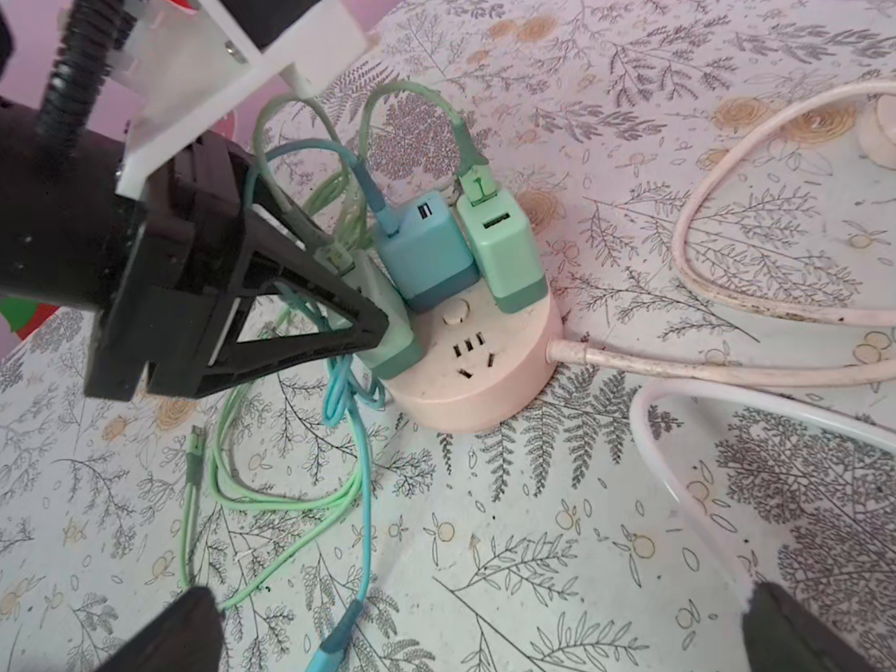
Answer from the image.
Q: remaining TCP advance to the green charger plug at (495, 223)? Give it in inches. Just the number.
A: 6.6
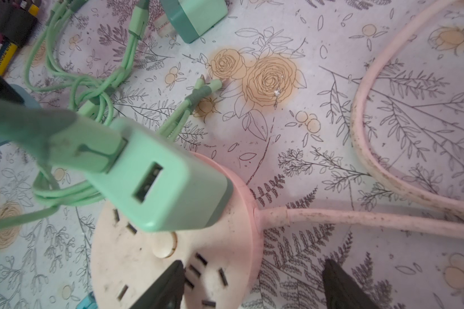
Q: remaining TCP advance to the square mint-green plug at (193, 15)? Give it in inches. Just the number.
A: 4.9
